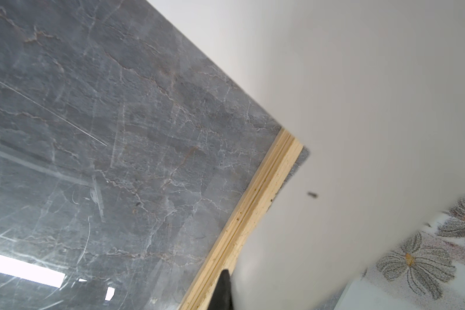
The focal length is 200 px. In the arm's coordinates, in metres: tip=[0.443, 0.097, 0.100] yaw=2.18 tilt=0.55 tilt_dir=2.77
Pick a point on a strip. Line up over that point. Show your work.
Strip: at (282, 155)
Spot straight below the gripper: (186, 214)
Offset right in the picture ≈ 0.090 m
Offset up in the picture ≈ 0.045 m
Picture right, in the arm's axes = (cos(yaw), sin(yaw)) = (cos(2.18), sin(2.18)) = (-0.572, 0.820)
Picture up, in the arm's axes = (-sin(yaw), cos(yaw)) = (-0.820, -0.572)
Move = offset right · picture right + offset up · picture up = 0.090 · (-0.572, 0.820) + 0.045 · (-0.820, -0.572) = (-0.088, 0.048) m
Goal = tip + move = (0.443, 0.097) + (-0.088, 0.048) = (0.355, 0.145) m
Length of the move = √((-0.088)² + 0.048²) = 0.100 m
Already lined up (within 0.02 m)? 0.100 ≥ 0.02, so no
